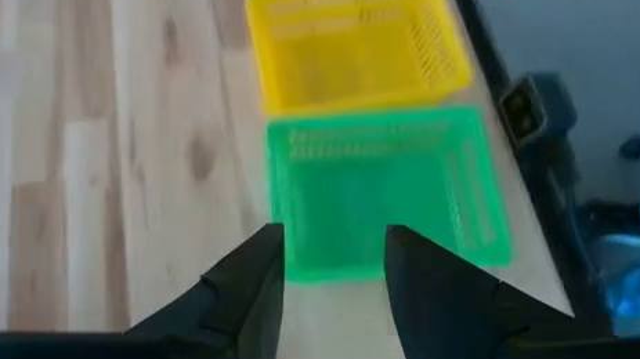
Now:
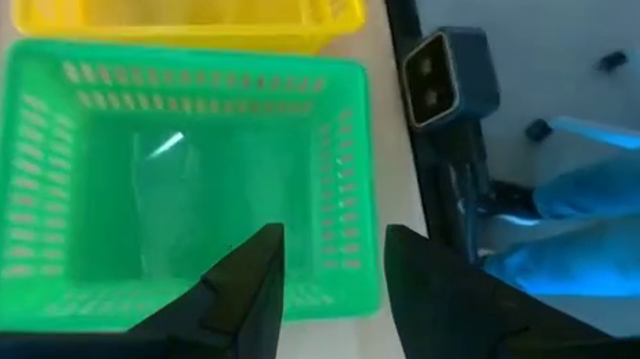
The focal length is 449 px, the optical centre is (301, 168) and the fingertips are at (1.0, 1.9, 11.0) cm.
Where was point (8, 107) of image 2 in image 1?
[272, 165]
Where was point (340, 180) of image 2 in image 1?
[469, 190]
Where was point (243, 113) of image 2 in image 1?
[394, 150]
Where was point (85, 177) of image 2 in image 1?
[299, 203]
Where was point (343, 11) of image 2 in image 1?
[453, 75]
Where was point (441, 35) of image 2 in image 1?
[527, 77]
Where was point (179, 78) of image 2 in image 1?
[352, 132]
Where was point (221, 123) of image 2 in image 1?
[381, 158]
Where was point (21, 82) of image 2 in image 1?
[273, 145]
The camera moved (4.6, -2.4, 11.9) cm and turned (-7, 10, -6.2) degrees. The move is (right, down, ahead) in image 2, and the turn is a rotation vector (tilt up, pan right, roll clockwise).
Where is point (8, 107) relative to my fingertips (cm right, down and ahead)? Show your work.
Match in image 1: (272, 165)
Lens distortion: small
Corrected for the turn = (272, 165) rotated by (7, -10, 6.2) degrees = (195, 101)
Parallax in x = 195 - 8 = 187 px
Pixels from centre = 195 - 301 = -106 px
Depth = (focal length * move right - pixels from centre * move ahead) / parallax = (449 * 4.6 - (-106) * 11.9) / 187 = (2065.4 - (-1261.4)) / 187 = 3326.8 / 187 = 17.8 cm
Right of the camera ~ -11.8 cm
Down from the camera ~ -2.5 cm
Offset = (right, down, depth) - fingertips = (-11.8, -2.5, 17.8) - (1.0, 1.9, 11.0) = (-12.8, -4.4, 6.8) cm
Between the fingers? no
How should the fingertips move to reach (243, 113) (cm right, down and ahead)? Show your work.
Match in image 1: (394, 150)
Lens distortion: small
Corrected for the turn = (394, 150) rotated by (7, -10, 6.2) degrees = (319, 101)
Parallax in x = 319 - 243 = 76 px
Pixels from centre = 319 - 301 = 18 px
Depth = (focal length * move right - pixels from centre * move ahead) / parallax = (449 * 4.6 - 18 * 11.9) / 76 = (2065.4 - 214.2) / 76 = 1851.2 / 76 = 24.4 cm
Right of the camera = (x - centre x) * depth / focal length = (243 - 301) * 24.4 / 449 = -3.2 cm
Down from the camera = (y - centre y) * depth / focal length = (113 - 168) * 24.4 / 449 = -3.0 cm
Offset = (right, down, depth) - fingertips = (-3.2, -3.0, 24.4) - (1.0, 1.9, 11.0) = (-4.2, -4.9, 13.4) cm
Between the fingers? no
